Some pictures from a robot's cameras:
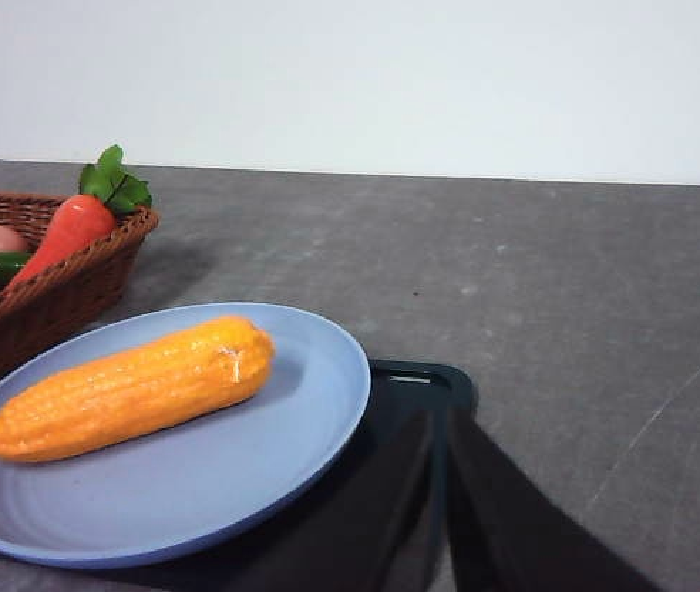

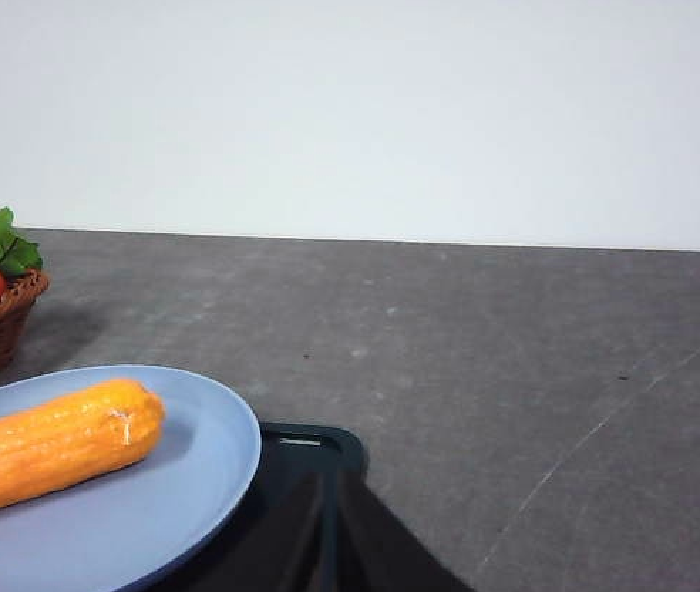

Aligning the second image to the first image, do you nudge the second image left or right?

right

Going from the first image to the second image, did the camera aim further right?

yes

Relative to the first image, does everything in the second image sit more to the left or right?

left

